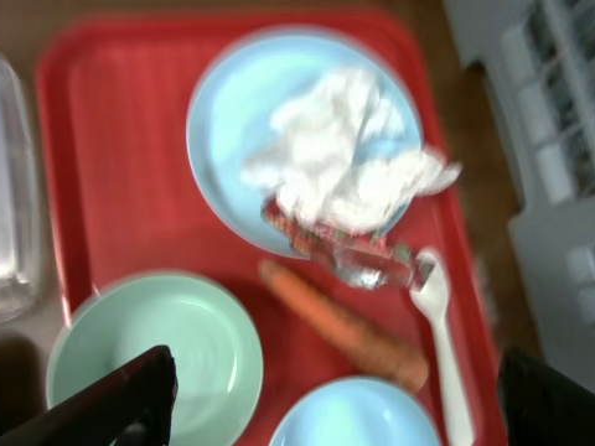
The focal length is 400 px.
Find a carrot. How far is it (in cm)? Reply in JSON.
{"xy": [379, 353], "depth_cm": 28.4}
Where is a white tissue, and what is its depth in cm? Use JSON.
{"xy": [346, 196], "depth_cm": 29.9}
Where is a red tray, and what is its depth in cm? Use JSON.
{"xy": [136, 223], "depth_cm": 29.3}
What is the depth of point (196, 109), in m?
0.299
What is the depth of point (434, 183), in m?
0.317
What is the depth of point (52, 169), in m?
0.275
